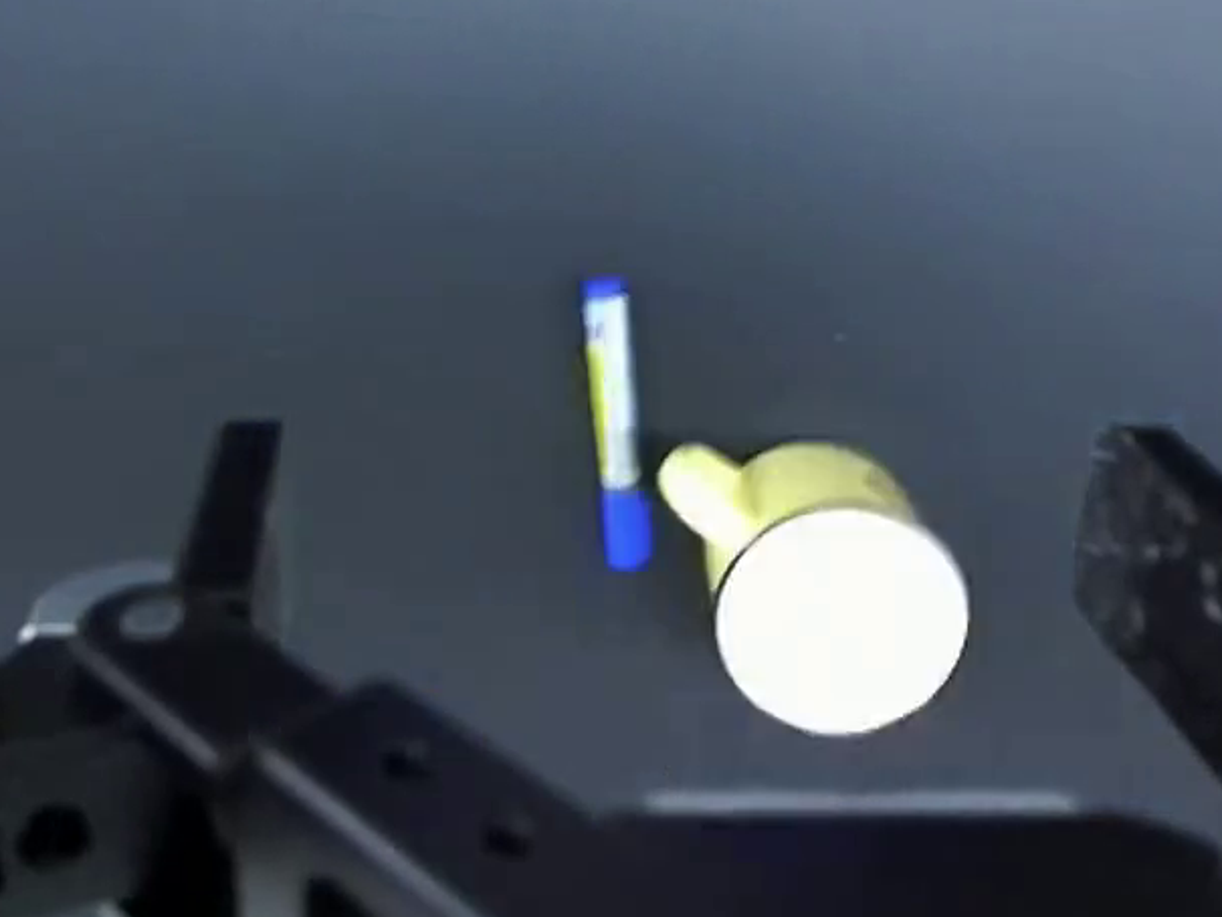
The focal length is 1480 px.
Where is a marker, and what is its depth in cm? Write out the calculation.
Location: (602, 293)
Edge pixels: (603, 280), (629, 570)
Apparent size = sqrt((629 - 603)^2 + (570 - 280)^2) = 291 px
Real size: about 12.8 cm
Distance = focal length * real size / apparent size = 1480 * 12.8 / 291 = 65.1 cm
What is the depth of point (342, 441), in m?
0.650
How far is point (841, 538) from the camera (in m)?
0.546
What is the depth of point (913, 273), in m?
0.607
